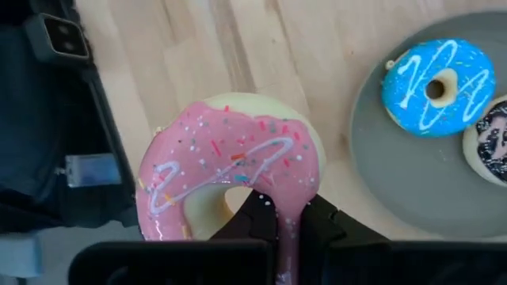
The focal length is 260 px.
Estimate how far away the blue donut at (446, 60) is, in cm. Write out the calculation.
Real size ≈ 8.0 cm
Edge pixels: (413, 48), (466, 127)
Size in the image = sqrt((466 - 413)^2 + (127 - 48)^2) = 95 px
Depth = focal length * real size / size in the image = 260 * 8.0 / 95 = 21.9 cm
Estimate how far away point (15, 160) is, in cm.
49.4
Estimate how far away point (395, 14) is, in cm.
24.2
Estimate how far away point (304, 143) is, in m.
0.09
